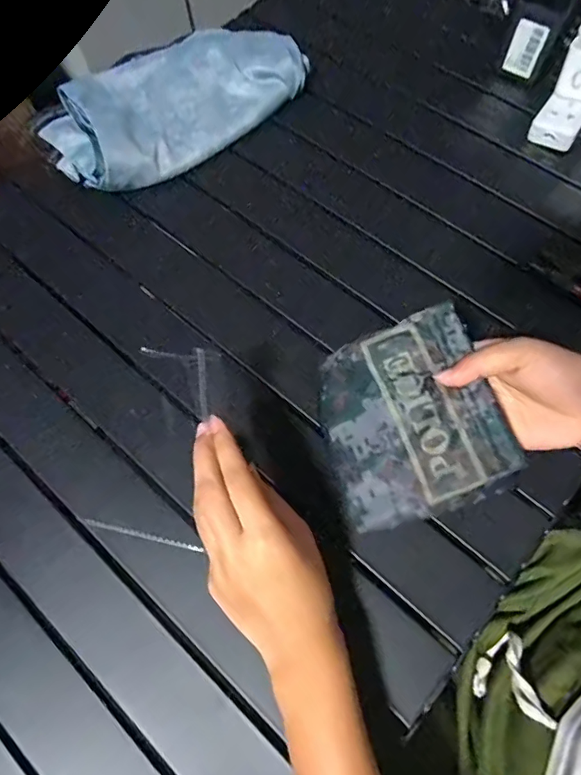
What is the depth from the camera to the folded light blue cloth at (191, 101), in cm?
50.6
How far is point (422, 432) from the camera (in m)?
0.327
